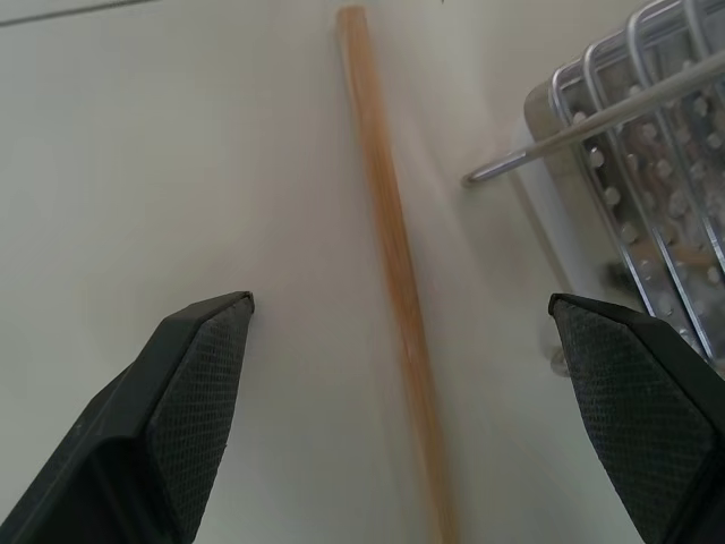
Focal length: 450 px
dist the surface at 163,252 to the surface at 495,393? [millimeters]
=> 87mm
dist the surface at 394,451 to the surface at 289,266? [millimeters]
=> 52mm
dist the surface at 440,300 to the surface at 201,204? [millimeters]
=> 62mm
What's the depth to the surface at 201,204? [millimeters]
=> 103mm
